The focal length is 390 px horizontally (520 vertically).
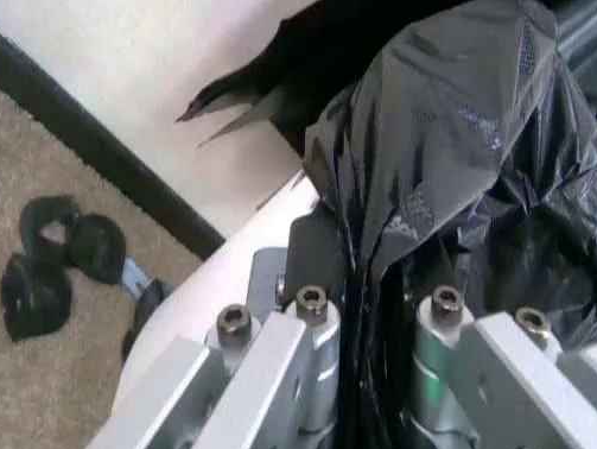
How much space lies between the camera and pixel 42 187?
41.4 centimetres

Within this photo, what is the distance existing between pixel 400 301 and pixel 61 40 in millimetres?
391

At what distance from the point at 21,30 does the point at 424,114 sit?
398 millimetres

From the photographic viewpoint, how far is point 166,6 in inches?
13.14

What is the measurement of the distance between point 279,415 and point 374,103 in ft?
0.254

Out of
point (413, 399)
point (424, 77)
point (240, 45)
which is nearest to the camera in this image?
point (413, 399)

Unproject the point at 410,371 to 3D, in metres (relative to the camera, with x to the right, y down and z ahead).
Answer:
(0.027, 0.027, 0.093)

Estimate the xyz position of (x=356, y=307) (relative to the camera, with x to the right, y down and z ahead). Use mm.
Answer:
(15, 16, 99)

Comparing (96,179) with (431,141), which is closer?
(431,141)

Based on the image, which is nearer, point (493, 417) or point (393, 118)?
point (493, 417)

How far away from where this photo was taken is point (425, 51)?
0.122 metres

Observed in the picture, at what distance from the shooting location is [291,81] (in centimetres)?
26.2

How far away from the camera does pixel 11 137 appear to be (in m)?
0.400

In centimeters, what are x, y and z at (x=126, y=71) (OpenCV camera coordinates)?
(-16.7, -11.2, 38.1)

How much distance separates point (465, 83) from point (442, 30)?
0.019m

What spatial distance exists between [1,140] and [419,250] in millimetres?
441

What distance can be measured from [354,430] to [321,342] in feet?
0.096

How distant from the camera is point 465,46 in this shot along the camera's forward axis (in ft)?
0.388

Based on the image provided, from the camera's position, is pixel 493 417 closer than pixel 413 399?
Yes

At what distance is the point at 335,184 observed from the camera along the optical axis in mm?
116

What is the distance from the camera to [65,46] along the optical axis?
1.210 feet

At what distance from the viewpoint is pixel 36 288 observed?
39.1cm

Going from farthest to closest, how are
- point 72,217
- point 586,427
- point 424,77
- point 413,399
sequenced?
point 72,217, point 424,77, point 413,399, point 586,427
